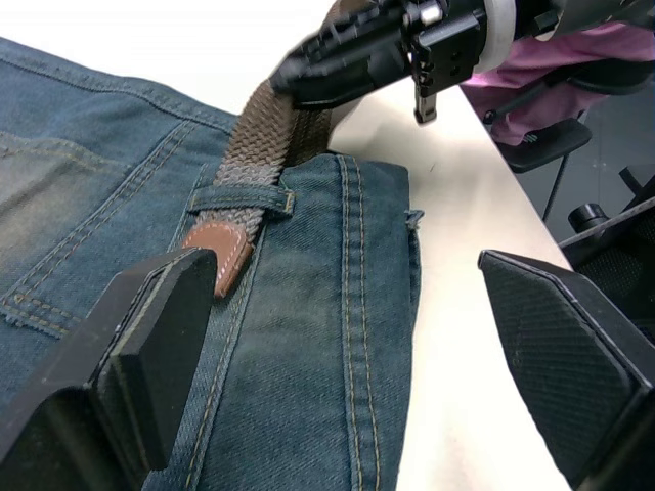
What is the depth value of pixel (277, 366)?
0.165 meters.
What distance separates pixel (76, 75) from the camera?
0.287 meters.
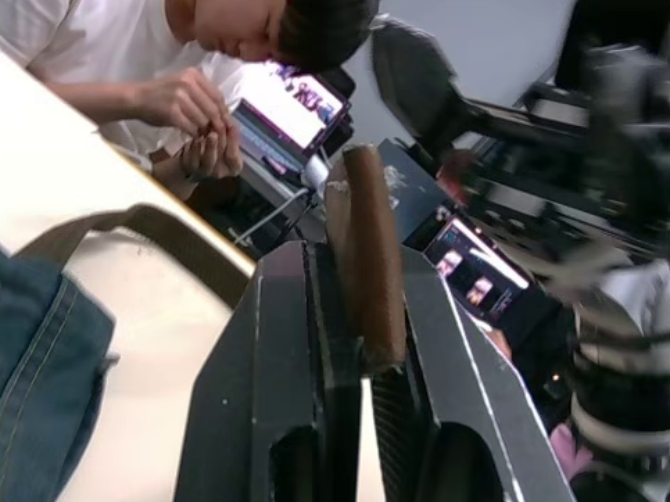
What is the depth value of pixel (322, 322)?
0.068 meters.
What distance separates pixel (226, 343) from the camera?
0.069 meters.
